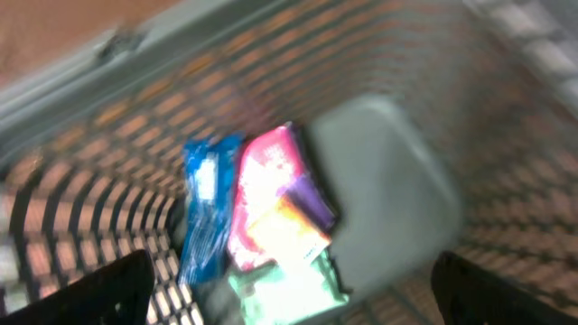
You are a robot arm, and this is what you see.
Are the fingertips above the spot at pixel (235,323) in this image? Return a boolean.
true
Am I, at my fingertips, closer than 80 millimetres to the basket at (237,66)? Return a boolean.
false
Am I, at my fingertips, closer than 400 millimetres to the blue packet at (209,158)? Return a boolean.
true
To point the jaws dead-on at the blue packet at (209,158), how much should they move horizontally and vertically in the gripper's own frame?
87 millimetres left, 62 millimetres down
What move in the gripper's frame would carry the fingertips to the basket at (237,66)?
43 millimetres left, 38 millimetres up, 178 millimetres forward
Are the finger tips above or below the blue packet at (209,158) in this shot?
below
